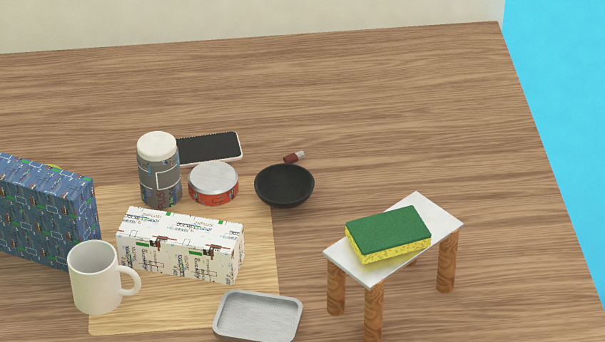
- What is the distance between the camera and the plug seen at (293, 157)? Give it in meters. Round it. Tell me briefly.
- 2.3 m from the camera.
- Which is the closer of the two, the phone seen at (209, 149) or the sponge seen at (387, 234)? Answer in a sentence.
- That's the sponge.
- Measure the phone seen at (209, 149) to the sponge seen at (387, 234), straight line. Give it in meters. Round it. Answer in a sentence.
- That's roughly 0.5 m.
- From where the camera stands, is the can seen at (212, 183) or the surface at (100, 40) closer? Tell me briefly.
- The can seen at (212, 183).
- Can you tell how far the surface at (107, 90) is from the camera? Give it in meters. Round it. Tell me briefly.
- Close to 2.5 m.
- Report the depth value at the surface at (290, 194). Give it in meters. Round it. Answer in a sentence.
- That's 2.3 m.
